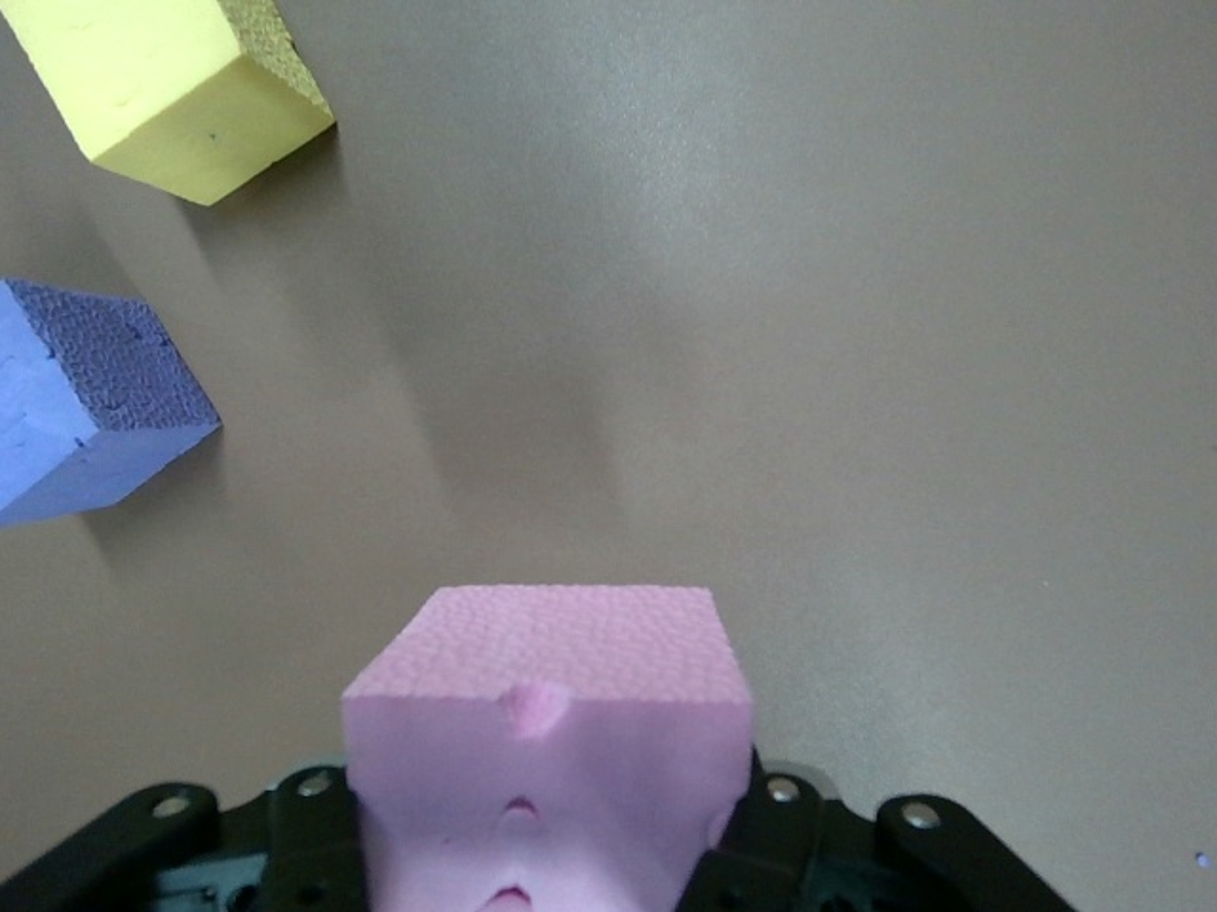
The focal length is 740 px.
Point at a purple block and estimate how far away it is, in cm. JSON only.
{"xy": [86, 396], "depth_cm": 23.7}
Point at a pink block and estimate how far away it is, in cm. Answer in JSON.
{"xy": [548, 721], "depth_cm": 9.9}
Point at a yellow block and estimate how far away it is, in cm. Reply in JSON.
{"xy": [183, 86], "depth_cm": 22.1}
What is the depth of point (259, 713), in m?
0.308
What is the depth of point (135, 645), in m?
0.310
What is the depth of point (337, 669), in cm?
30.2
